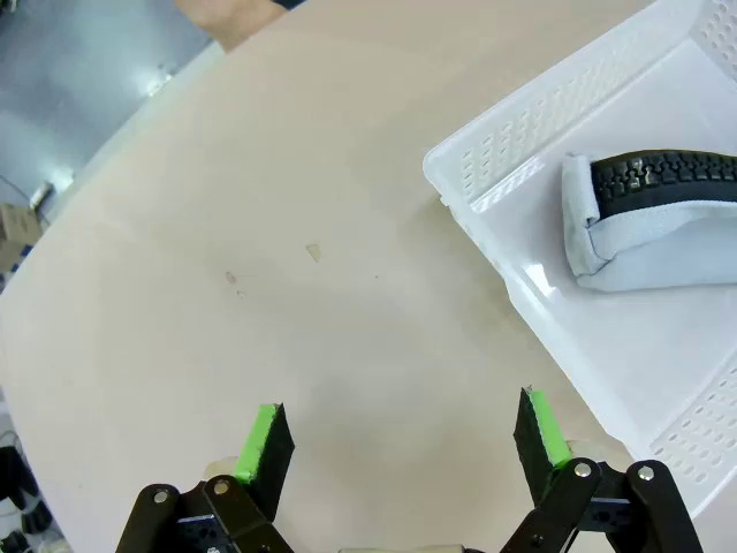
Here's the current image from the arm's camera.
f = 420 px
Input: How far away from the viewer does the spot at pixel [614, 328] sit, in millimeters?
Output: 217 mm
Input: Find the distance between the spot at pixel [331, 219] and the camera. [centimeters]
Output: 26.1 cm
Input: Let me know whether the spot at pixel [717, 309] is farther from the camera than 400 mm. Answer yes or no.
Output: no
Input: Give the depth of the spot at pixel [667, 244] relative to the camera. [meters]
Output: 0.200 m
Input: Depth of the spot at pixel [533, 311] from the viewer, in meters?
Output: 0.162 m
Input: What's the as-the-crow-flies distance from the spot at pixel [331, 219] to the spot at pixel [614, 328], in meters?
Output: 0.187 m
